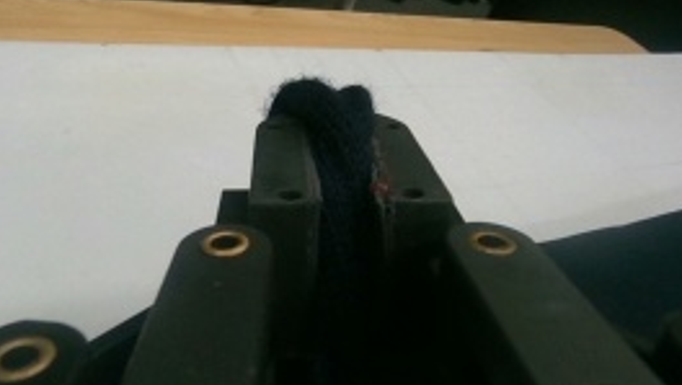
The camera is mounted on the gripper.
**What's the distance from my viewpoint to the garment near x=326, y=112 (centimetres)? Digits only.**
10.8

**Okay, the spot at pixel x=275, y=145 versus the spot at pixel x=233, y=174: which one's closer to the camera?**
spot at pixel x=275, y=145

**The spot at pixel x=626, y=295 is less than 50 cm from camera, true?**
Yes.

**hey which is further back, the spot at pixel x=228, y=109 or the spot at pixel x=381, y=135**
spot at pixel x=228, y=109

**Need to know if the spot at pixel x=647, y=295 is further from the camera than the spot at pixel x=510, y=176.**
No.

